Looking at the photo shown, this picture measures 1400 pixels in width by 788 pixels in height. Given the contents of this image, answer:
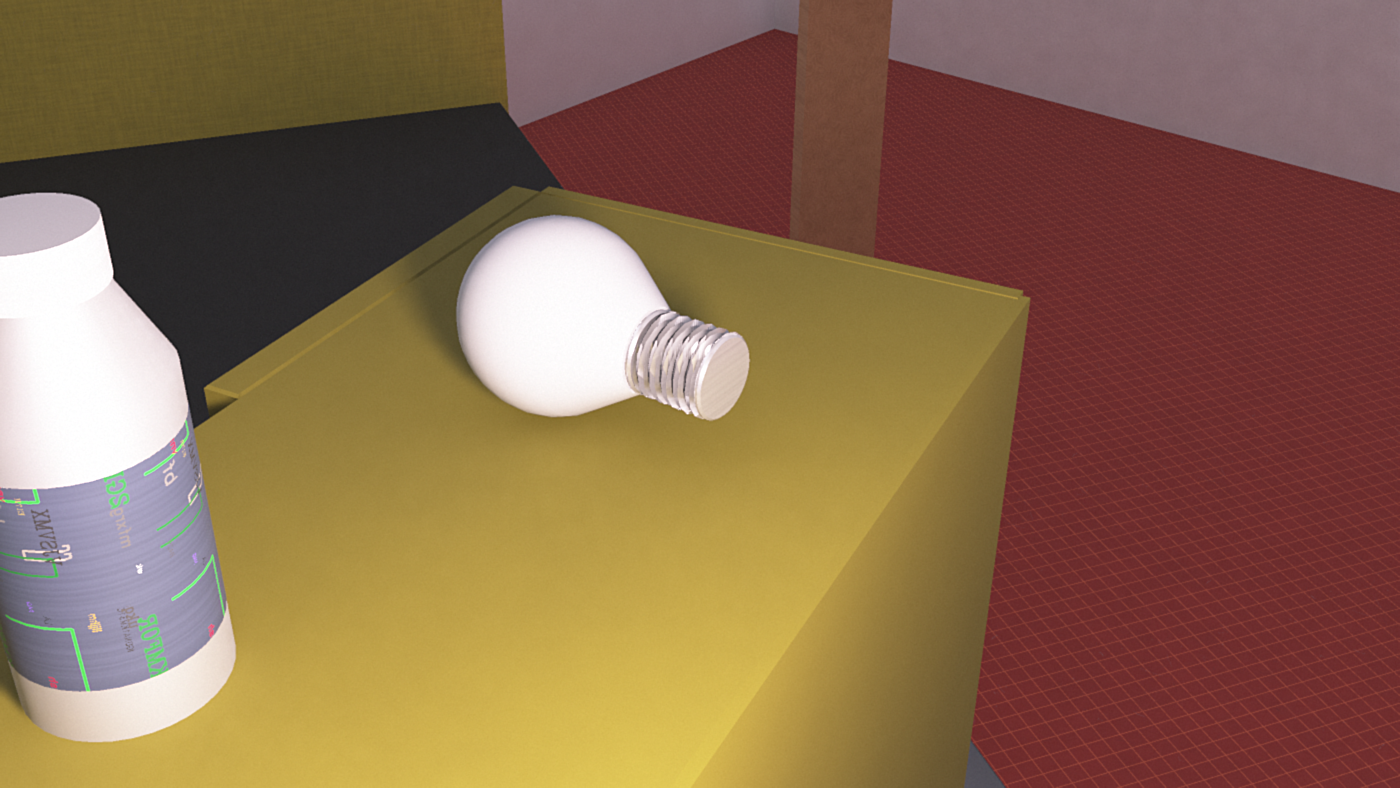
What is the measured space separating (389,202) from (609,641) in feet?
4.78

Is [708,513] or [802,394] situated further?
[802,394]

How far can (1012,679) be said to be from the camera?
2118mm

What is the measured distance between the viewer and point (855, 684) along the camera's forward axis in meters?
0.44

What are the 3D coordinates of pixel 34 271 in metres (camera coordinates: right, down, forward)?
(-0.127, -0.023, 0.291)

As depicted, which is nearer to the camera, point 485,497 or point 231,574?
point 231,574

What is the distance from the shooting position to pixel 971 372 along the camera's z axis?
48.2cm

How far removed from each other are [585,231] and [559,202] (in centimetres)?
16.1

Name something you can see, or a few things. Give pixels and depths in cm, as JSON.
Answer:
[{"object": "bulb", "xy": [587, 327], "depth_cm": 42.0}]

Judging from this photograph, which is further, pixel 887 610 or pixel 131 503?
pixel 887 610

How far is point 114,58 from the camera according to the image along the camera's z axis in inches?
72.38

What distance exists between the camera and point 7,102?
182.0 centimetres

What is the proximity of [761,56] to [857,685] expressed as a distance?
13.326 feet

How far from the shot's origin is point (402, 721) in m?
0.35

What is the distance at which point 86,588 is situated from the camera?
318 mm

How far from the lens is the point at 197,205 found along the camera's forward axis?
174.9 cm

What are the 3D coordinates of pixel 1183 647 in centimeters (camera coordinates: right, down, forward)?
(69.2, 36.3, 217.9)

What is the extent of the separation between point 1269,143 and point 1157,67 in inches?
13.30
